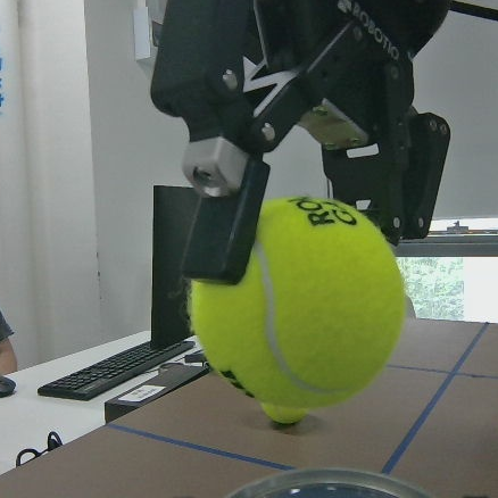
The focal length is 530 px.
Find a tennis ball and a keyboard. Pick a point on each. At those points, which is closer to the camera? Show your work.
Tennis ball: at (303, 333), depth ≈ 15.3 cm
Keyboard: at (107, 373), depth ≈ 125.6 cm
Comparison: 15.3 < 125.6
Closer: tennis ball
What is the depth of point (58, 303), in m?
2.408
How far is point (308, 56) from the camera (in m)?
0.184
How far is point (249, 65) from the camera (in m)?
0.172
